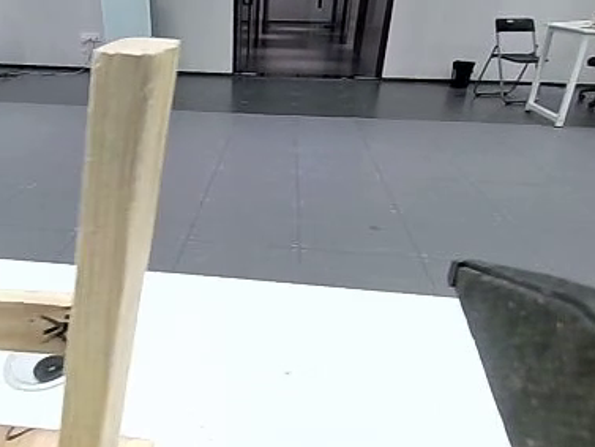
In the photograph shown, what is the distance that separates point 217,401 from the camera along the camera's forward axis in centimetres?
31.4

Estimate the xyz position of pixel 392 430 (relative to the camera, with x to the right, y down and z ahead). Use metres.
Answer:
(0.059, 0.131, 0.312)

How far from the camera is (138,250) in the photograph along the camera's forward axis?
175 mm

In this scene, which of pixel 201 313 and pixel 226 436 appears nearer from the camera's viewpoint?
pixel 226 436

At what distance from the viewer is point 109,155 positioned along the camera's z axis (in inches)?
5.72

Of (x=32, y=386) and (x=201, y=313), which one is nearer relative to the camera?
(x=32, y=386)

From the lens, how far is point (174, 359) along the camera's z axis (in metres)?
0.346

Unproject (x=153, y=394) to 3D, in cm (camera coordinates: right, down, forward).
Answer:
(-9.8, 11.7, 31.2)

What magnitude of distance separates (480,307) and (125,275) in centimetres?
11.8

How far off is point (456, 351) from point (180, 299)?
0.752ft

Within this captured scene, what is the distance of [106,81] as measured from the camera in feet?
0.448

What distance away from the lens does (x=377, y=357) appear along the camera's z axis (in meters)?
0.376

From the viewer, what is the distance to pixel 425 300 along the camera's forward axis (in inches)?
17.93

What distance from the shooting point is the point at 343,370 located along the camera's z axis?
35.8cm

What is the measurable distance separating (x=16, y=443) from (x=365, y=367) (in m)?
0.239

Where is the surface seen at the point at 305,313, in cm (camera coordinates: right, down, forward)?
(0.6, 7.8, 41.7)

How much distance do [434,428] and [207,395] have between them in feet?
0.485

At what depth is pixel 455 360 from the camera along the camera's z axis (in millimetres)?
382
